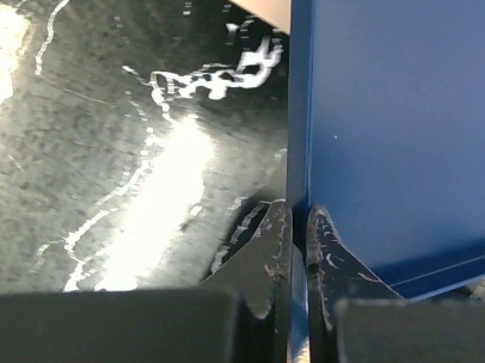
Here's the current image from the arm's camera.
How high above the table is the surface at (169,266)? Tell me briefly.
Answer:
Relative to the table, the height of the surface at (169,266) is 0.000m.
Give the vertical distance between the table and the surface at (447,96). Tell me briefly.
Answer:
Relative to the table, the height of the surface at (447,96) is 0.085m.
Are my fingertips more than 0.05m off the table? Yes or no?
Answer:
Yes
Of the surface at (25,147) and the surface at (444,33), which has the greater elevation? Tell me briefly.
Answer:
Of the surface at (25,147) and the surface at (444,33), the surface at (444,33) is higher.
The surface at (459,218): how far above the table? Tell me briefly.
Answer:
The surface at (459,218) is 0.091m above the table.
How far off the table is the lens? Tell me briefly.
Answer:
The camera is 0.229m above the table.
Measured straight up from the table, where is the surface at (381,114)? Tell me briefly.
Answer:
The surface at (381,114) is 0.091m above the table.
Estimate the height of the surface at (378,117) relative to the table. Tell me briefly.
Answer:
Measured up from the table, the surface at (378,117) is at 0.091m.
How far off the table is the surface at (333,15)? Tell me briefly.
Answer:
Measured up from the table, the surface at (333,15) is at 0.089m.
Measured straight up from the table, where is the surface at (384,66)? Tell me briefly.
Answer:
Measured up from the table, the surface at (384,66) is at 0.088m.
